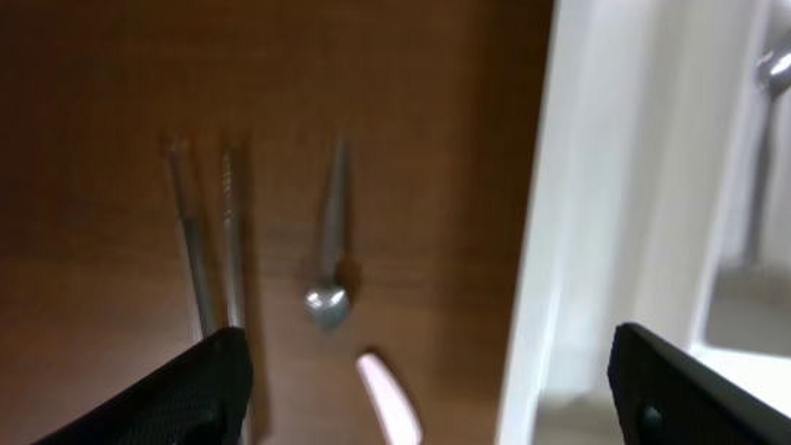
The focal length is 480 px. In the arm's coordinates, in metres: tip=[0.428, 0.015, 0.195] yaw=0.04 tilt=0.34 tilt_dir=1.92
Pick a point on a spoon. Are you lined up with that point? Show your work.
Spoon: pixel (326, 295)
Going straight down, the gripper lands at: (468, 192)
Error right in the image ≈ -0.091 m
Error up in the image ≈ -0.071 m
Image right, in the arm's axes = (cos(yaw), sin(yaw)) = (cos(0.04), sin(0.04)) = (0.999, 0.040)
Image up, in the arm's axes = (-sin(yaw), cos(yaw)) = (-0.040, 0.999)
Move = error right * image right + error up * image up = -0.091 * (0.999, 0.040) + (-0.071) * (-0.040, 0.999) = (-0.088, -0.075) m
Goal = tip + move = (0.428, 0.015) + (-0.088, -0.075) = (0.340, -0.060) m
Length of the move = sqrt((-0.088)^2 + (-0.075)^2) = 0.116 m
Lined up (within 0.02 m)? 0.116 >= 0.02, so no
